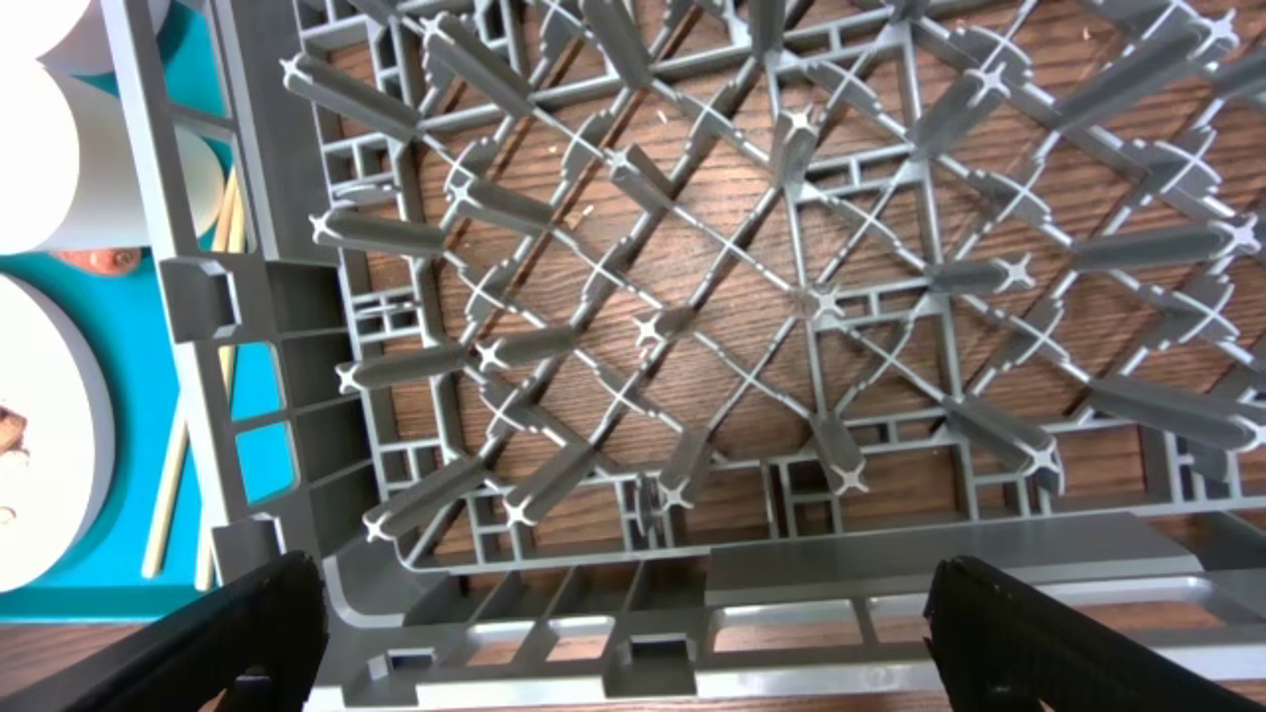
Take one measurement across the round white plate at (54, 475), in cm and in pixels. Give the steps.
Physical size ≈ 13.7 cm
Opposite edges: (57, 307), (57, 560)
Apparent size = 560 - 307 = 253 px
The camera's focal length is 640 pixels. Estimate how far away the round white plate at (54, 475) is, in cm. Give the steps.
Distance = focal length × physical size / apparent size = 640 × 13.7 / 253 = 34.7 cm
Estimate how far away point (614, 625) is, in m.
0.235
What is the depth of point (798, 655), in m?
0.201
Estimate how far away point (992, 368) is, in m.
0.250
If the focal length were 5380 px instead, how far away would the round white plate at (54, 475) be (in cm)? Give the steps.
Distance = focal length × physical size / apparent size = 5380 × 13.7 / 253 = 291.3 cm
